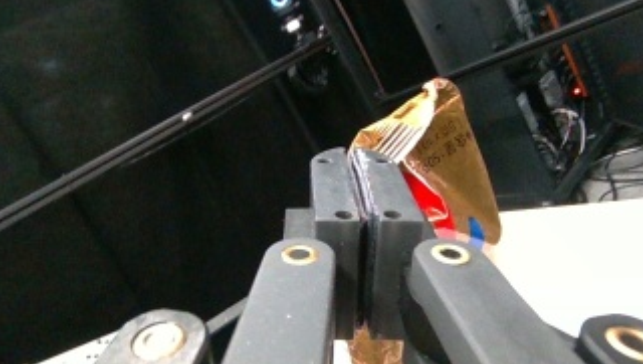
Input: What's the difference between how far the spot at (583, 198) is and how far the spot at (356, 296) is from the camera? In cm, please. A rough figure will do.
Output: 168
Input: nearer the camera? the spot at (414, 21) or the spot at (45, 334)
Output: spot at (45, 334)
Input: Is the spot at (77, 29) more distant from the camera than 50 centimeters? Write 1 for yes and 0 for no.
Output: 1
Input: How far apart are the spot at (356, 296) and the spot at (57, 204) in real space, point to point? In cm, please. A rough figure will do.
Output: 124
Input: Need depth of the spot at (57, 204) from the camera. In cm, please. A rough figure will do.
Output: 112
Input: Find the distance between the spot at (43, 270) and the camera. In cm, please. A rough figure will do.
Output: 108
